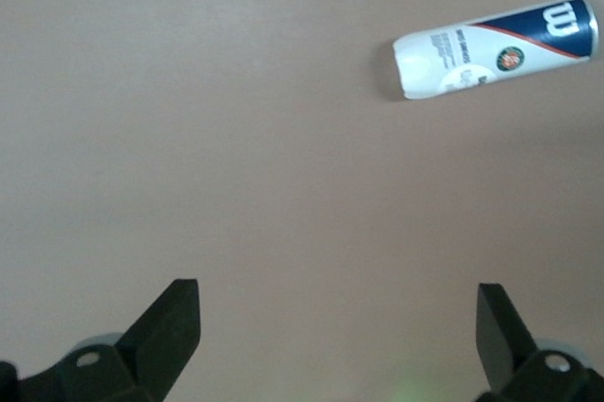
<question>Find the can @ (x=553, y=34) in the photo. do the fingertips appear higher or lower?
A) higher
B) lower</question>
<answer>B</answer>
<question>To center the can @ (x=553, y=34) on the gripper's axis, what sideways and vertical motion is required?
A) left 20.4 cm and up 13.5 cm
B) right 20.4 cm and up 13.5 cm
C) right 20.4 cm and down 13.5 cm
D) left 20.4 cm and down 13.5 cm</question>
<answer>B</answer>
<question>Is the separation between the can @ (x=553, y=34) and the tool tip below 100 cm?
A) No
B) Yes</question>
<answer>B</answer>
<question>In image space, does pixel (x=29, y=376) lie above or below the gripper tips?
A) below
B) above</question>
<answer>A</answer>
